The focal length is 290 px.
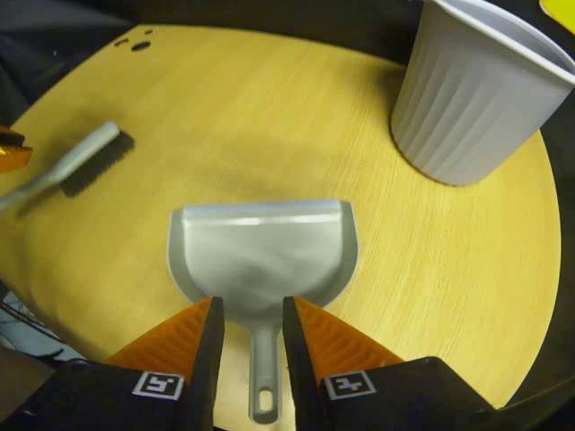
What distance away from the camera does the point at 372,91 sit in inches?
17.95

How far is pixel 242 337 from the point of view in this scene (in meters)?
0.281

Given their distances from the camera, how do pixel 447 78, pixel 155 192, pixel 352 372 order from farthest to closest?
pixel 155 192 → pixel 447 78 → pixel 352 372

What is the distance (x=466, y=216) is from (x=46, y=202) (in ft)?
2.104

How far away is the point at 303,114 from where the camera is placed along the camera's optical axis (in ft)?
1.395

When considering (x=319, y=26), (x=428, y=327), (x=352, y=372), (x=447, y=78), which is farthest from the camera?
(x=319, y=26)

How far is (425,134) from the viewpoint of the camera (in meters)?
0.320

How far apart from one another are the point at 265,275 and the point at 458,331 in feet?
0.844

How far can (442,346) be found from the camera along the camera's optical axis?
27.3 cm

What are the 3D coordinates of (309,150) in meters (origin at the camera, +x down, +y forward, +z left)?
(-0.103, 0.392, -0.033)

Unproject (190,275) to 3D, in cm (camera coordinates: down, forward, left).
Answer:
(8.1, 30.8, 10.9)

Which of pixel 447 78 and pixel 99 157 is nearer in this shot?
pixel 447 78

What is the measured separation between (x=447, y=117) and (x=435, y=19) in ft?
0.416

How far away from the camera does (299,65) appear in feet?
1.607

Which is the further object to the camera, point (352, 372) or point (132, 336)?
point (132, 336)

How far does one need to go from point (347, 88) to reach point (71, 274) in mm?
559

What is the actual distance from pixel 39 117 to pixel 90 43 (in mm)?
467

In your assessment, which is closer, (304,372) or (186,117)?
(304,372)

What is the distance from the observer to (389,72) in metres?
0.488

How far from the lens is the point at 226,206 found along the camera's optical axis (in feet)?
1.078

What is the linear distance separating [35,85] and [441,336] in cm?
136.5

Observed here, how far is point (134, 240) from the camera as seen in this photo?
0.326 m

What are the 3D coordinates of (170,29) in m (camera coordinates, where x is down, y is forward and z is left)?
(-0.594, 0.595, 0.320)
